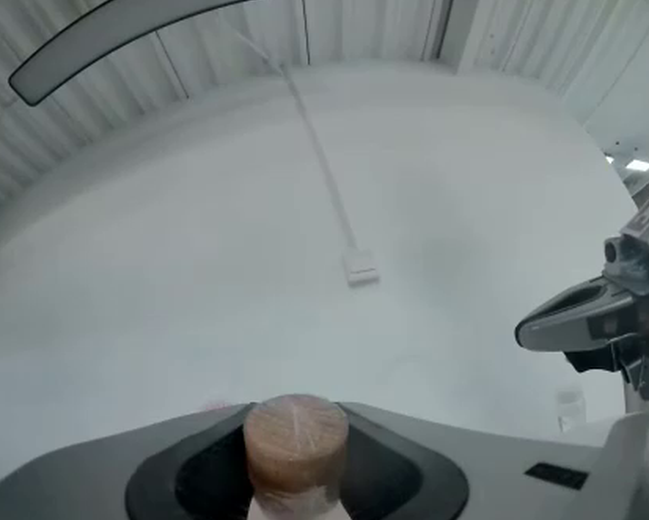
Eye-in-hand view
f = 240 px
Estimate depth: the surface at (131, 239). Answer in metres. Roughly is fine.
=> About 0.75 metres
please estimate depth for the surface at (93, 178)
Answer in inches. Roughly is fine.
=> About 36 inches
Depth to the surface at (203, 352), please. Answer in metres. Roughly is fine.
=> About 0.59 metres
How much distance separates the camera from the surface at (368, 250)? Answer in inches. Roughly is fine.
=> About 26 inches
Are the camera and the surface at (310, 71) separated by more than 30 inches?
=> Yes
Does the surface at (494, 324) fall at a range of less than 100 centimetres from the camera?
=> Yes
